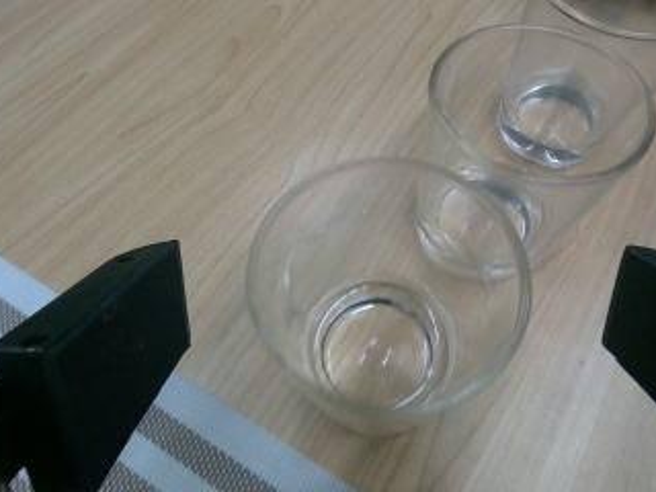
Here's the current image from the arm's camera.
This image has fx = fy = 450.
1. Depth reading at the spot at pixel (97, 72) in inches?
11.2 inches, roughly.
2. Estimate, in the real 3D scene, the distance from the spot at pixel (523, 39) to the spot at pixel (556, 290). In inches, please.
I'd say 4.3 inches.
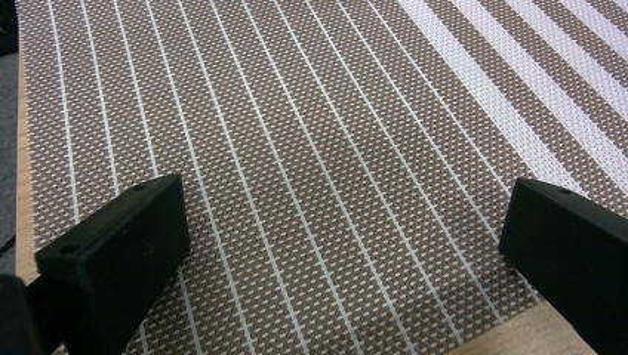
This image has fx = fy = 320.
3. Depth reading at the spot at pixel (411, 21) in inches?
5.4 inches, roughly.
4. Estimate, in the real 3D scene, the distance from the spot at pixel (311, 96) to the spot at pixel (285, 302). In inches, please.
I'd say 2.8 inches.
